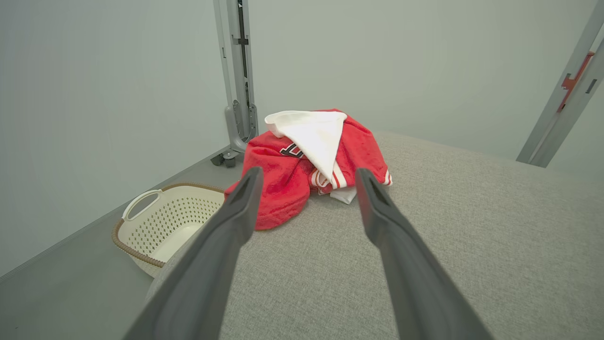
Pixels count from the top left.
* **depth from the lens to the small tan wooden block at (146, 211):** not in frame
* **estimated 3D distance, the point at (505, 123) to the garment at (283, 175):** 27.6 in
